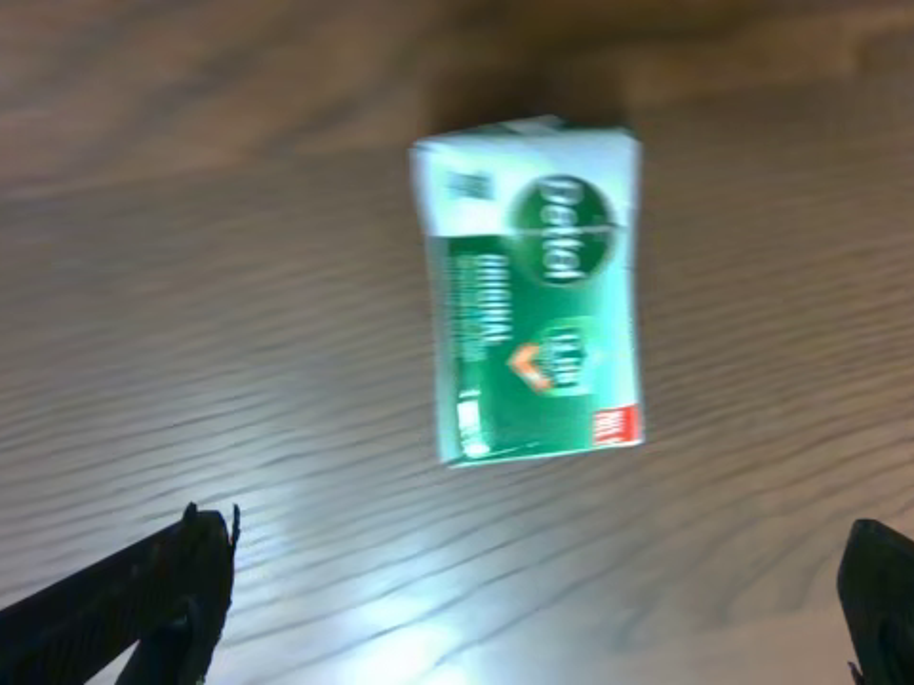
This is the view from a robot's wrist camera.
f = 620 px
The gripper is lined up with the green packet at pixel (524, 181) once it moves 0.003 m to the left and 0.043 m up.
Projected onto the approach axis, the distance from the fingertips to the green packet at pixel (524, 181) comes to 0.084 m.
